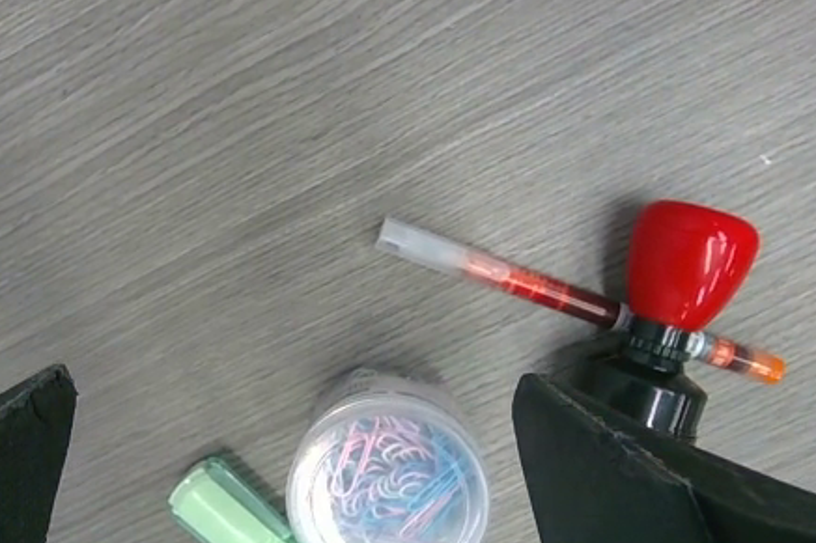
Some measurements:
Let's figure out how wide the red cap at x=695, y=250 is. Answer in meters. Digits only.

0.033

